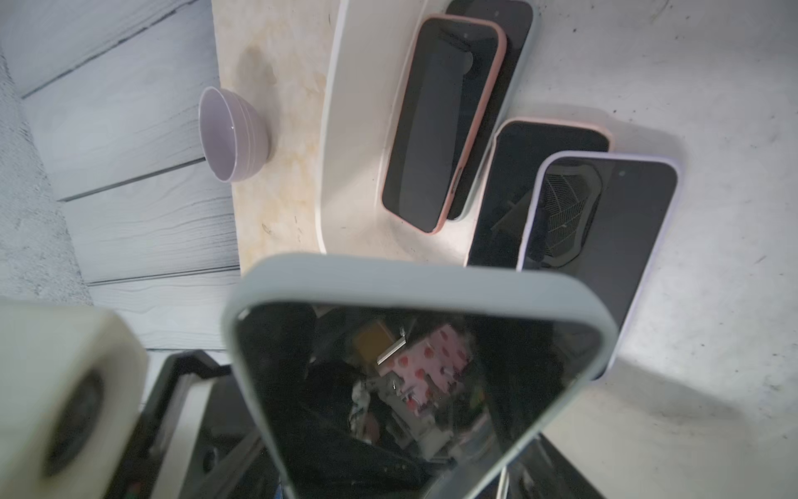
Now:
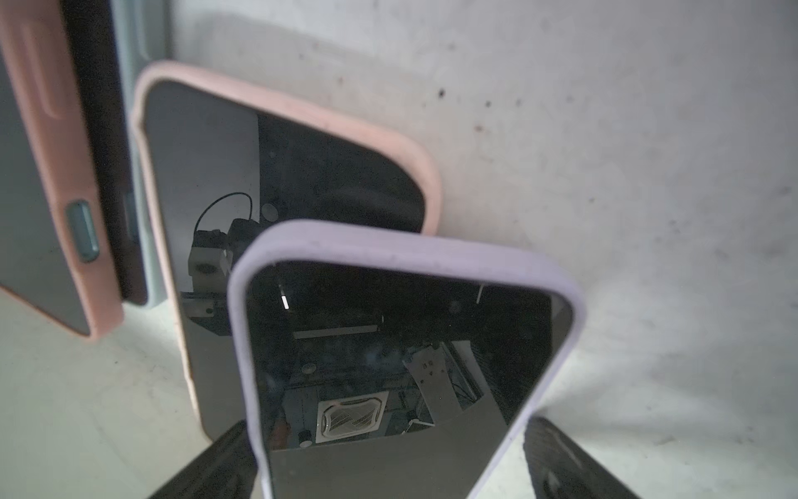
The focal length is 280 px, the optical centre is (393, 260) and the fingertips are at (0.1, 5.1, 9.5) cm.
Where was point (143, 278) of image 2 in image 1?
[464, 197]
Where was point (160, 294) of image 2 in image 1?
[470, 205]
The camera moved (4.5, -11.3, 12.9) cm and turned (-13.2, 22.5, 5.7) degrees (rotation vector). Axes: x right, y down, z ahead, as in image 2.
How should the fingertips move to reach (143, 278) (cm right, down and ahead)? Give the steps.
In image 1: (464, 197)
Lens distortion: small
Without the rotation = (464, 197) rotated by (13.2, -22.5, -5.7) degrees = (343, 124)
Parallax in x = 343 - 143 = 200 px
Pixels from centre = 343 - 393 = -50 px
Depth = (focal length * move right - pixels from centre * move ahead) / parallax = (280 * 4.5 - (-50) * 12.9) / 200 = (1260 - (-645)) / 200 = 1905 / 200 = 9.5 cm
Right of the camera = (x - centre x) * depth / focal length = (143 - 393) * 9.5 / 280 = -8.5 cm
Down from the camera = (y - centre y) * depth / focal length = (278 - 260) * 9.5 / 280 = 0.6 cm
From the fingertips = (right, down, depth) - fingertips = (-8.5, 0.6, 9.5) - (0.1, 5.1, 9.5) = (-8.6, -4.5, 0.0) cm
Between the fingers? no
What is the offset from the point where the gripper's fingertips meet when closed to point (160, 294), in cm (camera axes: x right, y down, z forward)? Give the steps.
In image 1: (470, 205)
Lens distortion: small
Without the rotation = (470, 205) rotated by (13.2, -22.5, -5.7) degrees = (350, 133)
Parallax in x = 350 - 160 = 190 px
Pixels from centre = 350 - 393 = -43 px
Depth = (focal length * move right - pixels from centre * move ahead) / parallax = (280 * 4.5 - (-43) * 12.9) / 190 = (1260 - (-554.7)) / 190 = 1814.7 / 190 = 9.6 cm
Right of the camera: about -8.0 cm
Down from the camera: about 1.0 cm
From the fingertips = (right, down, depth) - fingertips = (-8.0, 1.0, 9.6) - (0.1, 5.1, 9.5) = (-8.1, -4.1, 0.1) cm
Between the fingers? no
